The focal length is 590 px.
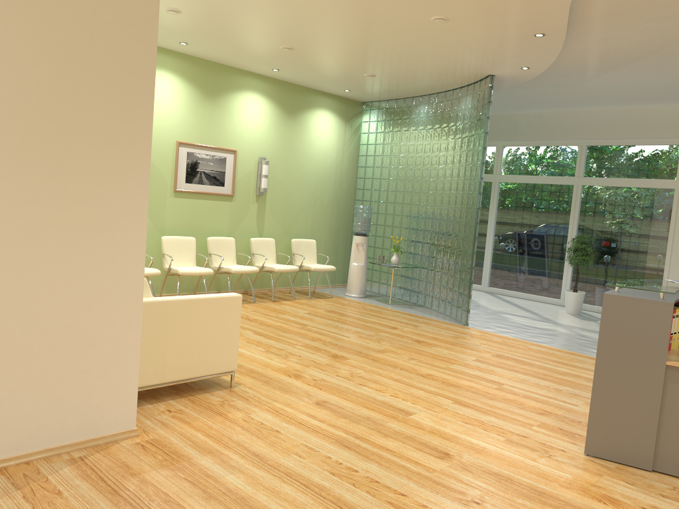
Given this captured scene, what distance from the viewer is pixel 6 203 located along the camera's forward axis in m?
2.92

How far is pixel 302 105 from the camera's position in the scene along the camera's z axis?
376 inches

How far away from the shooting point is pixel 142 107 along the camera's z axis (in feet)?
11.0

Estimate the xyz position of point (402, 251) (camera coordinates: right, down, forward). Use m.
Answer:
(1.05, -0.05, 9.79)

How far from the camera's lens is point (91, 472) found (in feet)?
10.1

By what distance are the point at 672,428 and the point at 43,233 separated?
3824mm

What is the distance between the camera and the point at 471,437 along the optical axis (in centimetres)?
401

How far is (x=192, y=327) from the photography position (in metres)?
4.27

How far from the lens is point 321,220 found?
400 inches

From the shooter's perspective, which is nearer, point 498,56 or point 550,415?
point 550,415

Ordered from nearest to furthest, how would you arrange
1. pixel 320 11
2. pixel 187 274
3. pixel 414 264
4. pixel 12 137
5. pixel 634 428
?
pixel 12 137 < pixel 634 428 < pixel 320 11 < pixel 187 274 < pixel 414 264

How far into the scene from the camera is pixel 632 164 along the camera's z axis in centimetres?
989

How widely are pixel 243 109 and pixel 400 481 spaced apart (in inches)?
264

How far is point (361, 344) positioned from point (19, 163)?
4177mm

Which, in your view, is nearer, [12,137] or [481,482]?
[12,137]

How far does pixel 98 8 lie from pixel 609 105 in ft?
28.9

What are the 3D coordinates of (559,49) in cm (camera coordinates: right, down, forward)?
(237, -220, 631)

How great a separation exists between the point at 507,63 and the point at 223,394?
514 centimetres

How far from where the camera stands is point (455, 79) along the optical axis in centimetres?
816

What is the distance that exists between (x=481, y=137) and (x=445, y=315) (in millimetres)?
2616

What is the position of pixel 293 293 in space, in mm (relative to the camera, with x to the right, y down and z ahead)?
(-705, 603, 8991)

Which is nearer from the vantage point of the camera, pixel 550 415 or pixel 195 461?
pixel 195 461

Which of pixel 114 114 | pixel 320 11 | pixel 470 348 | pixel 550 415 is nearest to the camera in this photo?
pixel 114 114
